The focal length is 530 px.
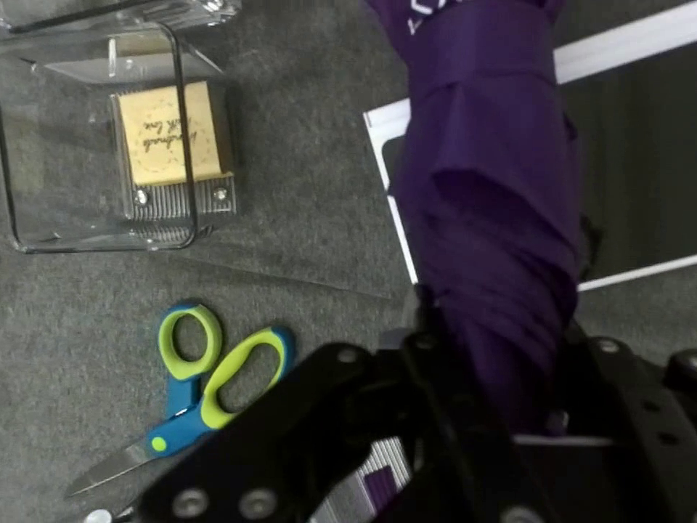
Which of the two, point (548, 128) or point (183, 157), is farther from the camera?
point (183, 157)

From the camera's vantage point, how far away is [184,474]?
8.6 cm

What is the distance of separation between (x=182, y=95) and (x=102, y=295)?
6.66 inches

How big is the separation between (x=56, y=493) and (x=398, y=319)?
0.28 m

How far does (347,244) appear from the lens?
0.32m

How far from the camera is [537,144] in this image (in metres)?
0.13

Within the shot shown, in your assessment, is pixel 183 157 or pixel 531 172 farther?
pixel 183 157

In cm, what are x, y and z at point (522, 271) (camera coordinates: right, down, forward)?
(4.4, 0.2, 13.2)

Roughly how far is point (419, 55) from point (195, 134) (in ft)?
0.60

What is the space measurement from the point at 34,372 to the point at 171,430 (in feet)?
0.36

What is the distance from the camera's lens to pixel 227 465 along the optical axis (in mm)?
88

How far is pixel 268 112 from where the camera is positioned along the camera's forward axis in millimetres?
320

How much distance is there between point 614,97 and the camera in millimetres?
261

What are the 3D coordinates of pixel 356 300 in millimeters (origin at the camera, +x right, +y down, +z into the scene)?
(5, 24, 323)

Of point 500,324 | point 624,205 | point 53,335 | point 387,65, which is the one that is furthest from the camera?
point 53,335

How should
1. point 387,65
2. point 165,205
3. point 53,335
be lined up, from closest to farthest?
1. point 387,65
2. point 165,205
3. point 53,335

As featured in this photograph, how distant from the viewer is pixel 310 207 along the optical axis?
0.32m

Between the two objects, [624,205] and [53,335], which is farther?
[53,335]

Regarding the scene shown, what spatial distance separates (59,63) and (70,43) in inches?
1.49

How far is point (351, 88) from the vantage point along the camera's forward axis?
1.002 feet

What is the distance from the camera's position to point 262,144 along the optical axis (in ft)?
1.06

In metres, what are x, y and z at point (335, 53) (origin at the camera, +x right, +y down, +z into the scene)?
(-0.007, -0.118, 0.305)

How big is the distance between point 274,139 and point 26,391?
0.25 metres
